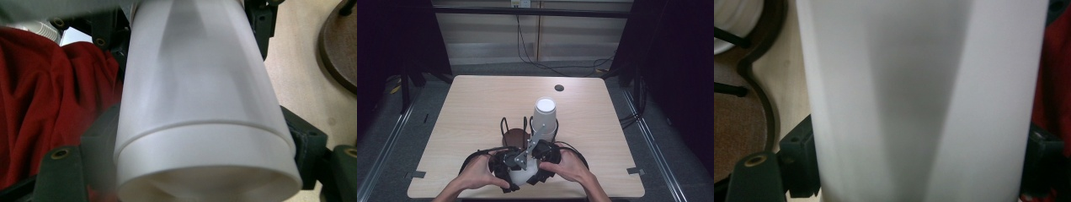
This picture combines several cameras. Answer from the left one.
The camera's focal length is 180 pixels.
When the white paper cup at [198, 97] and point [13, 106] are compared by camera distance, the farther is point [13, 106].
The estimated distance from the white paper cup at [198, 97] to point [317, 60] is 0.17 m.
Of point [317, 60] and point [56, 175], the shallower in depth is point [56, 175].
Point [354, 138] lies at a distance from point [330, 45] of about 0.08 m.
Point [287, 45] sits 0.17 m from the camera.
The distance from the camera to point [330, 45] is 0.15 m.
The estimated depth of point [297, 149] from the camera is 0.07 m.
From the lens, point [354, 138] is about 0.14 m away.
